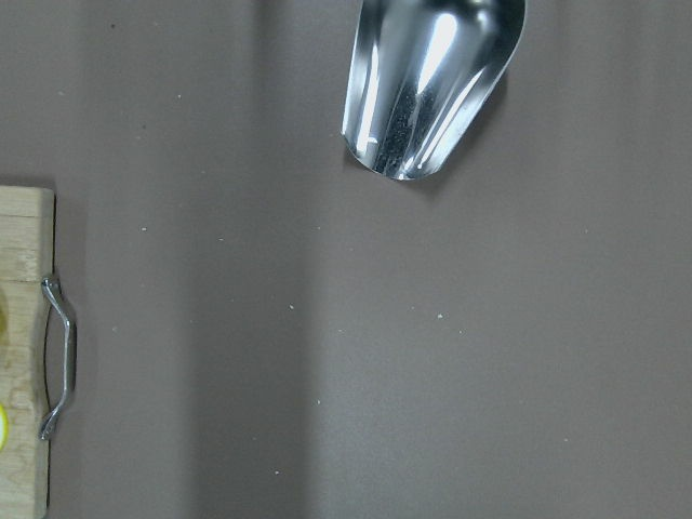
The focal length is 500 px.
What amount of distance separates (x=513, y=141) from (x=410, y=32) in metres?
0.098

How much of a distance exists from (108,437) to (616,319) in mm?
369

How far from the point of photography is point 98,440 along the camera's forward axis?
0.365 metres

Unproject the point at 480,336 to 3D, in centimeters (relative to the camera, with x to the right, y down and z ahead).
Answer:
(9.2, 5.4, 34.5)

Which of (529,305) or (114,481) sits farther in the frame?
(114,481)

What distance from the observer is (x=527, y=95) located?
0.335m

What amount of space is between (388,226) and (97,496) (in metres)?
0.292

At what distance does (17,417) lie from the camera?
35.1 centimetres

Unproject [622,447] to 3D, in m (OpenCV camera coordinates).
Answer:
(0.189, 0.130, 0.343)

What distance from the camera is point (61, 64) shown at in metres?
0.353

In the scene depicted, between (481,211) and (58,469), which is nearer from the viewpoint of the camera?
(481,211)

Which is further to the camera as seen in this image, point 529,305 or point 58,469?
point 58,469

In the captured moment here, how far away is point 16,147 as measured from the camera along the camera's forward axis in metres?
0.358

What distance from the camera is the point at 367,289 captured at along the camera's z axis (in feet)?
1.142

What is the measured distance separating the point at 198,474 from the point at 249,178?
0.709ft

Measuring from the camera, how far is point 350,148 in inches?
13.03

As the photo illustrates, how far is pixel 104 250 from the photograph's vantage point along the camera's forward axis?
358 millimetres

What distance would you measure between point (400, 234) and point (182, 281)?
0.158 m

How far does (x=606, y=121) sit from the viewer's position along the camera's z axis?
0.333 metres

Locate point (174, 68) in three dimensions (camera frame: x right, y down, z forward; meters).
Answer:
(-0.120, -0.132, 0.348)

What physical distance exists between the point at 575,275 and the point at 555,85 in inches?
5.03
